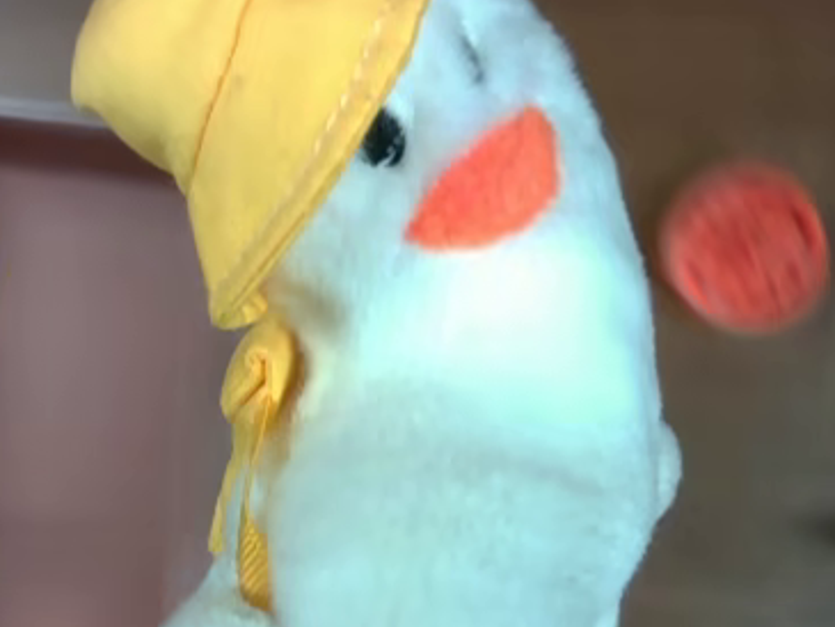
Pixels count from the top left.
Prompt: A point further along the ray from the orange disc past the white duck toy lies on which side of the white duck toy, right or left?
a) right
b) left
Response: b) left

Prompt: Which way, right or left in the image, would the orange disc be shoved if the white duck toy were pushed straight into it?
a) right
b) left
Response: a) right

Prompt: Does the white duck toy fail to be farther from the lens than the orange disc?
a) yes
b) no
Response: a) yes

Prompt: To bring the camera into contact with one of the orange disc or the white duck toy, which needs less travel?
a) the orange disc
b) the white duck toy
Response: b) the white duck toy

